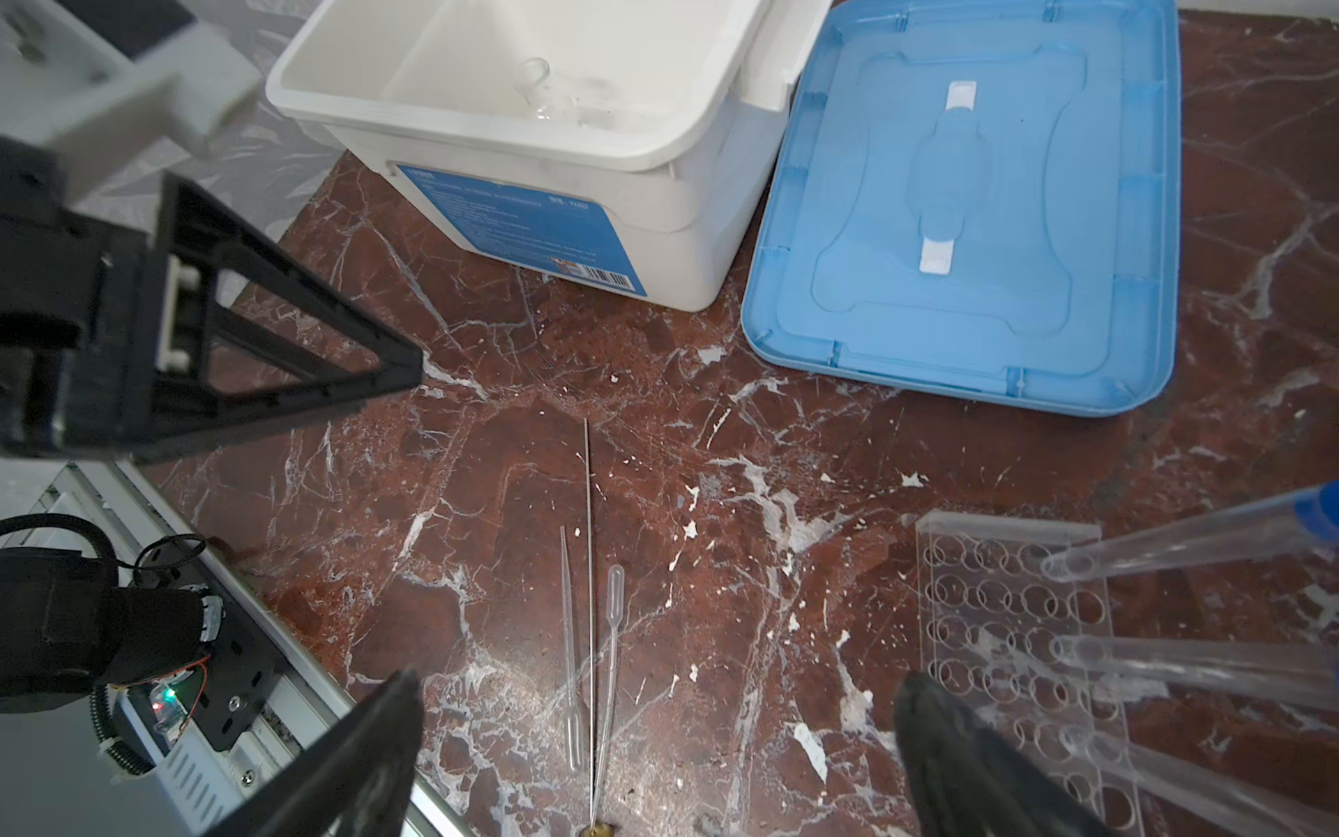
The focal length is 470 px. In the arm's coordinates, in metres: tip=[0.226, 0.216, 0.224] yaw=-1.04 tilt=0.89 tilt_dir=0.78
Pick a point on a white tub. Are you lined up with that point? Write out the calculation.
White tub: at (651, 195)
Spot straight below the gripper: (748, 646)
Offset right in the image: about -0.021 m
Offset up in the image: about 0.209 m
Image right, in the arm's axes = (cos(yaw), sin(yaw)) = (cos(-1.04), sin(-1.04)) = (0.506, -0.862)
Image up, in the arm's axes = (-sin(yaw), cos(yaw)) = (0.862, 0.506)
Move = offset right * image right + offset up * image up = -0.021 * (0.506, -0.862) + 0.209 * (0.862, 0.506) = (0.170, 0.124) m
New position = tip + move = (0.226, 0.216) + (0.170, 0.124) = (0.396, 0.340) m
Length of the move = sqrt(0.170^2 + 0.124^2) = 0.210 m
Lined up (within 0.02 m)? 0.210 >= 0.02, so no
